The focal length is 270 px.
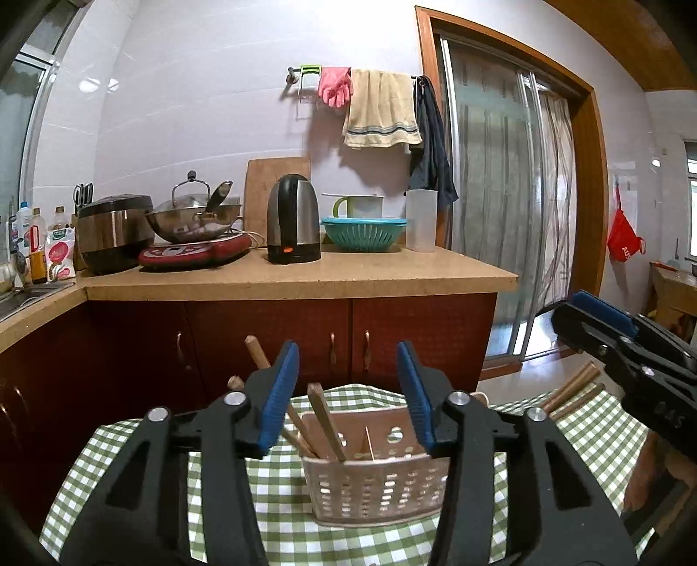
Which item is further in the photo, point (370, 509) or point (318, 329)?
point (318, 329)

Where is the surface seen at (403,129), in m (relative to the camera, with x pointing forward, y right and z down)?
(0.895, 0.211, -0.577)

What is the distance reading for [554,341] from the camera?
1736mm

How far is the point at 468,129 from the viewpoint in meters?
1.269

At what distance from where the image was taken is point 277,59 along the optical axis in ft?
2.805

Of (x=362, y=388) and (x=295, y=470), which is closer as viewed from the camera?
(x=295, y=470)

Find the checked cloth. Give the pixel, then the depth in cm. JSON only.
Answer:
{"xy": [279, 501], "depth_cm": 23.8}

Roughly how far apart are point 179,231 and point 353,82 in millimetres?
830

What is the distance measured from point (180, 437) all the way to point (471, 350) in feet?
2.272

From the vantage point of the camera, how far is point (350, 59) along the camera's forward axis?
0.890 metres

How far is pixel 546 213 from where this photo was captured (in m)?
1.274

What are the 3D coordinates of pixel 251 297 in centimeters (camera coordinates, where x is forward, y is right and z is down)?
(51.3, -19.5, 3.2)

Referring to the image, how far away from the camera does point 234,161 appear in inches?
37.77

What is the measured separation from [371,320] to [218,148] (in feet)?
3.114

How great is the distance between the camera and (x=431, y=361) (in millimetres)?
620

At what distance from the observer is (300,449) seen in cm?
17.0

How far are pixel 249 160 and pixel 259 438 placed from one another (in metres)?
1.116

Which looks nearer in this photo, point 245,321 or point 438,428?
point 438,428

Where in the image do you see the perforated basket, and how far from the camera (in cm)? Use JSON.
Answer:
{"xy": [375, 488], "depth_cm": 18.4}
